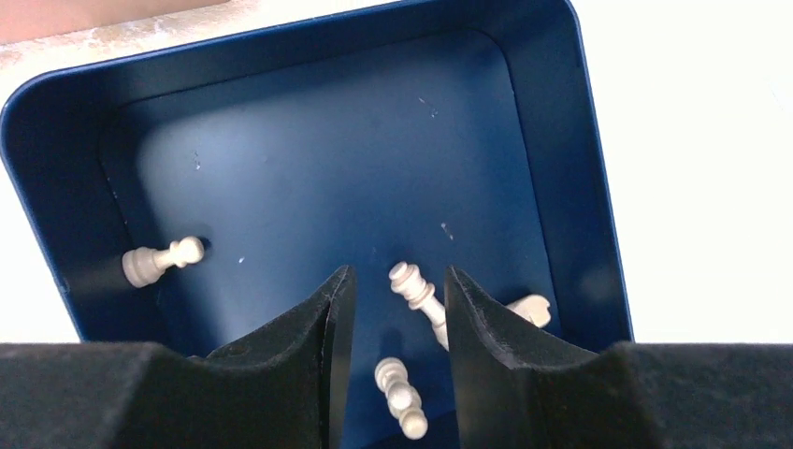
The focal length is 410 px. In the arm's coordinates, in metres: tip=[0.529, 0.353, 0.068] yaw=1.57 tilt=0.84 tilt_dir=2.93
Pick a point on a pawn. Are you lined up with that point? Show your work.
Pawn: pixel (147, 262)
Where the gripper would land, going straight down: (378, 255)
Gap right in the picture ≈ -0.095 m
Gap up in the picture ≈ 0.002 m
Picture right, in the arm's axes = (cos(yaw), sin(yaw)) = (cos(1.57), sin(1.57)) = (0.001, 1.000)
Picture up, in the arm's axes = (-sin(yaw), cos(yaw)) = (-1.000, 0.001)
Move = gap right × picture right + gap up × picture up = -0.095 × (0.001, 1.000) + 0.002 × (-1.000, 0.001) = (-0.002, -0.095) m
Goal = tip + move = (0.529, 0.353) + (-0.002, -0.095) = (0.527, 0.258) m
Length of the move = √((-0.002)² + (-0.095)²) = 0.095 m
Lined up (within 0.02 m)? 0.095 ≥ 0.02, so no
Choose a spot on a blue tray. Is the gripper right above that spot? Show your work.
Blue tray: pixel (367, 139)
Where the gripper would land, going straight down: (378, 255)
Gap right in the picture ≈ -0.005 m
Gap up in the picture ≈ 0.054 m
Picture right, in the arm's axes = (cos(yaw), sin(yaw)) = (cos(1.57), sin(1.57)) = (0.001, 1.000)
Picture up, in the arm's axes = (-sin(yaw), cos(yaw)) = (-1.000, 0.001)
Move = gap right × picture right + gap up × picture up = -0.005 × (0.001, 1.000) + 0.054 × (-1.000, 0.001) = (-0.054, -0.005) m
Goal = tip + move = (0.529, 0.353) + (-0.054, -0.005) = (0.475, 0.348) m
Length of the move = √((-0.054)² + (-0.005)²) = 0.054 m
Lined up (within 0.02 m)? 0.054 ≥ 0.02, so no
